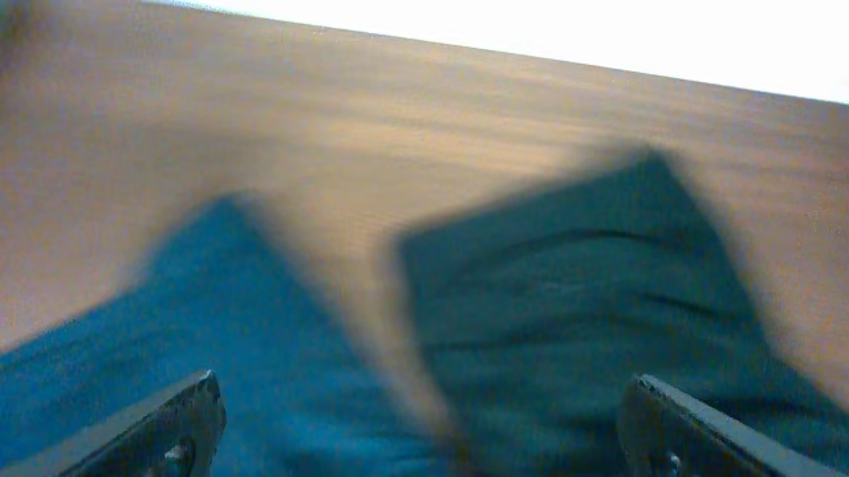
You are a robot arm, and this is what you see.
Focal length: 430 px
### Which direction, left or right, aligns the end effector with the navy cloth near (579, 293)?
To reach the navy cloth near (579, 293), the hand has to go right.

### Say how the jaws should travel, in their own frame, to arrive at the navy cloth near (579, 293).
Measured from the fingertips in the gripper's frame, the navy cloth near (579, 293) lies 5.4in right, 5.2in down and 10.0in forward.

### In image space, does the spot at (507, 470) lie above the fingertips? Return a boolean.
False.

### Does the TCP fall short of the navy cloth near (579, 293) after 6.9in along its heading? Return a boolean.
True

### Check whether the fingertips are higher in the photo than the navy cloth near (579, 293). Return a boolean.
False.

